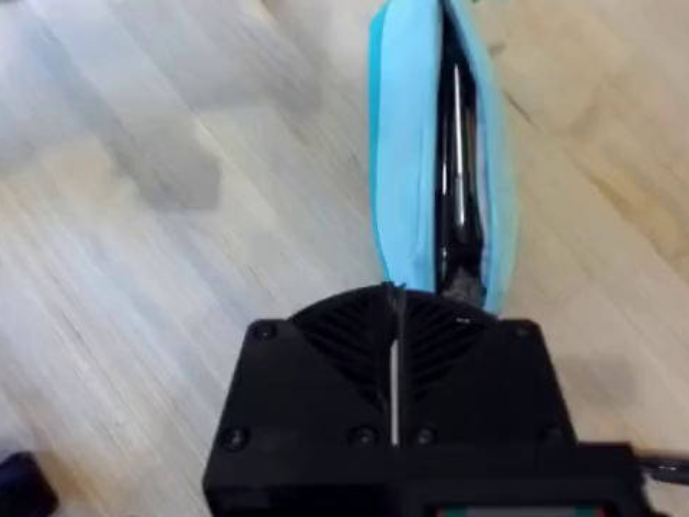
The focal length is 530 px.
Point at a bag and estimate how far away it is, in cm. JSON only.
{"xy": [398, 129], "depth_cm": 31.5}
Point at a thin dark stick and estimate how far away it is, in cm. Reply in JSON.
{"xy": [683, 470], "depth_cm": 32.4}
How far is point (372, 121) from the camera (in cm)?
35.5
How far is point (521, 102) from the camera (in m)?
0.38
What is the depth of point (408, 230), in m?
0.29
